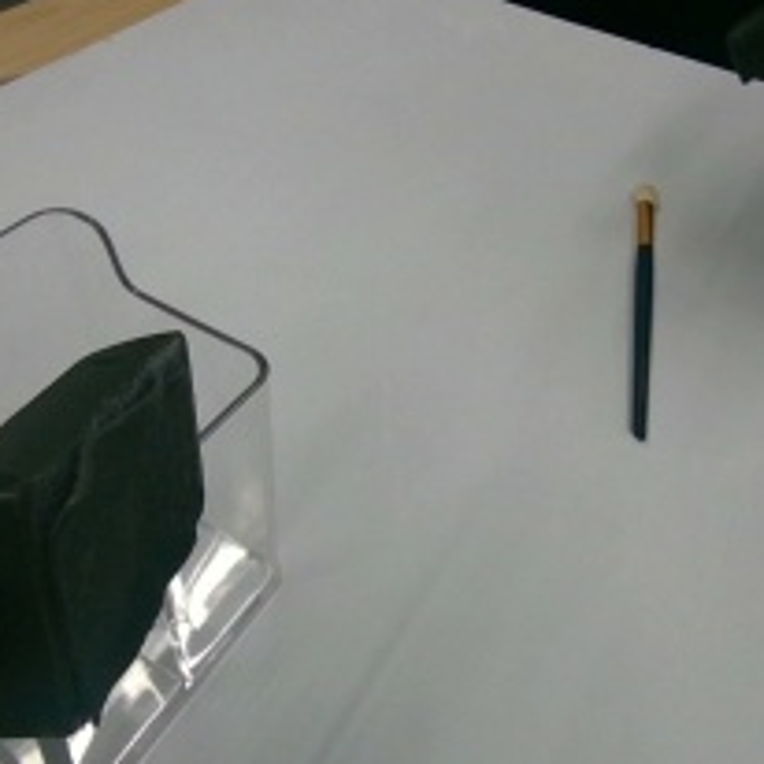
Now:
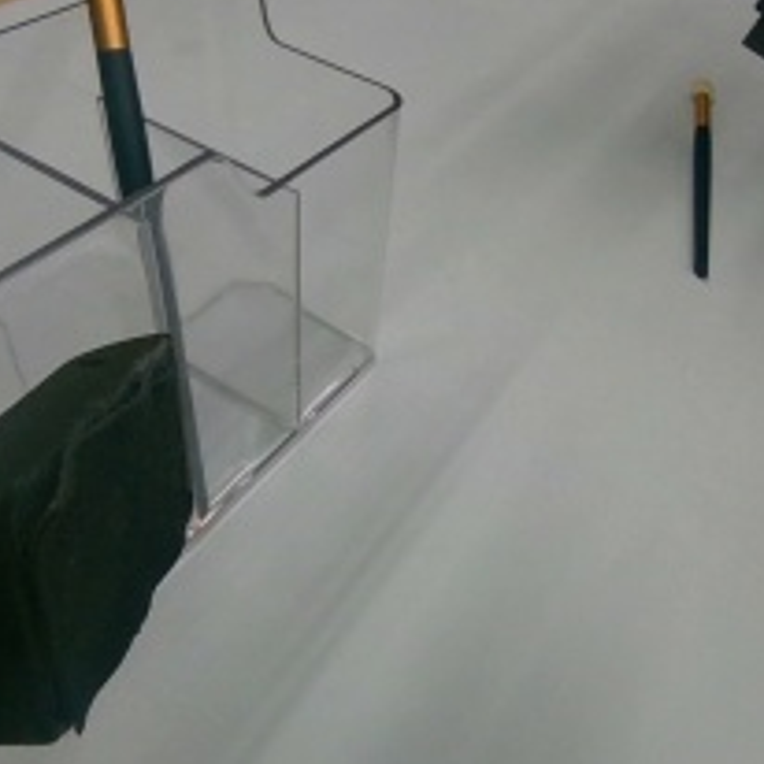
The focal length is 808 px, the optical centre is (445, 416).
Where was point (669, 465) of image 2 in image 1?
[601, 694]
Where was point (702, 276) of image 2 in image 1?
[641, 437]
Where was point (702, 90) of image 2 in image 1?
[645, 198]
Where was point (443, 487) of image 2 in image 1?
[352, 748]
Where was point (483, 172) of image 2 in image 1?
[409, 318]
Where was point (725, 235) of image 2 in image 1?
[666, 383]
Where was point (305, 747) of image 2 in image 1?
out of view
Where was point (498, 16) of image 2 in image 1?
[431, 112]
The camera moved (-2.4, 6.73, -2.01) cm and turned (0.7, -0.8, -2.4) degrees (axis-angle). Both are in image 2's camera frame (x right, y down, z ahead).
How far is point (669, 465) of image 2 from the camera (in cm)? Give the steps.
Match in image 1: (601, 694)
Lens distortion: small
With the camera's turn undone = (601, 694) rotated by (-0.7, 0.8, 2.4) degrees = (601, 712)
Parallax in y = 712 − 465 = 247 px
Pixels from centre = 712 − 416 = 296 px
Depth = (focal length × move down − pixels from centre × move ahead) / parallax = (808 × 6.73 − 296 × (-2.01)) / 247 = (5437.84 − (-594.96)) / 247 = 6032.8 / 247 = 24.4 cm
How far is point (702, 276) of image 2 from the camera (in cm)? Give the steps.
Match in image 1: (641, 437)
Lens distortion: small
With the camera's turn undone = (641, 437) rotated by (-0.7, 0.8, 2.4) degrees = (652, 455)
Parallax in y = 455 − 276 = 179 px
Pixels from centre = 455 − 416 = 39 px
Depth = (focal length × move down − pixels from centre × move ahead) / parallax = (808 × 6.73 − 39 × (-2.01)) / 179 = (5437.84 − (-78.39)) / 179 = 5516.23 / 179 = 30.8 cm
